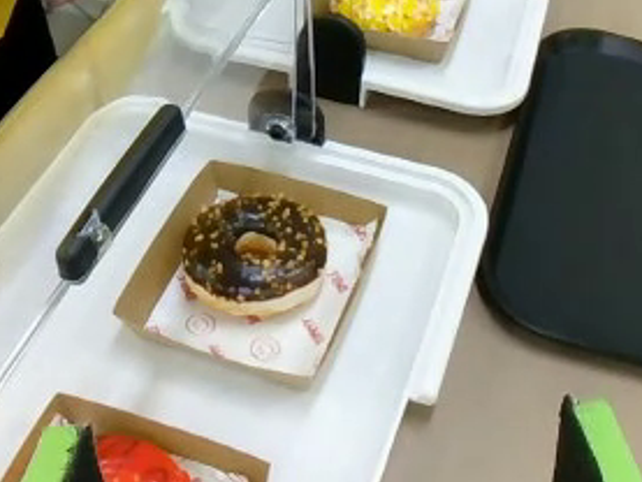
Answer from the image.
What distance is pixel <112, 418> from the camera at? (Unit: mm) 445 mm
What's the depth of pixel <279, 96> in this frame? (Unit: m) 0.622 m
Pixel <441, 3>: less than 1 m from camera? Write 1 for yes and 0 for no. 1
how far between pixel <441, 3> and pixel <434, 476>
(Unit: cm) 45.0 cm
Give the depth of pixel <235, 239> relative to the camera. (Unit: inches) 20.9 in
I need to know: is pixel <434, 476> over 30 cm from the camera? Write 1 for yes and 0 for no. 1
